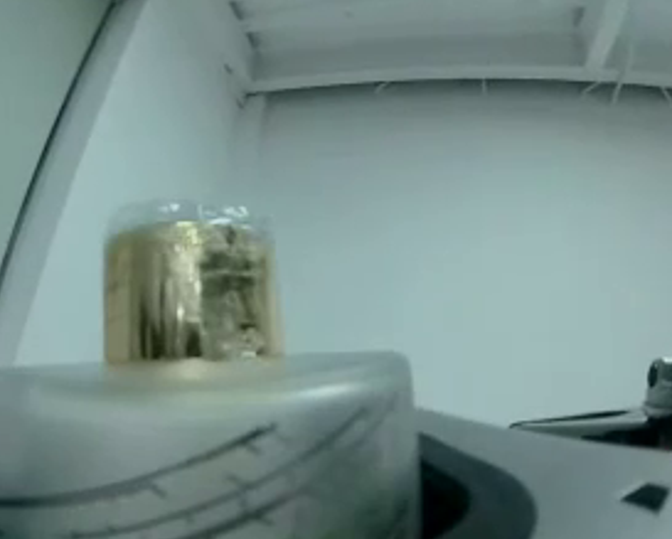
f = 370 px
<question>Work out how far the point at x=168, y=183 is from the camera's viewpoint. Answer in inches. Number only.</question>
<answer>61.4</answer>
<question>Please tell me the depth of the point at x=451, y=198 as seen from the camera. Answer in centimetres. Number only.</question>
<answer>198.2</answer>
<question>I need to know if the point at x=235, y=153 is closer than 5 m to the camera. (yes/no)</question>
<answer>Yes</answer>
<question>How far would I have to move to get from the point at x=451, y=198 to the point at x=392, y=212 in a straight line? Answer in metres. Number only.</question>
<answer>0.314</answer>
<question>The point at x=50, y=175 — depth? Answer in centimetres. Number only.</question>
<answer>103.2</answer>
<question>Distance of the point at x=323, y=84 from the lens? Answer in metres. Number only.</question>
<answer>2.142</answer>
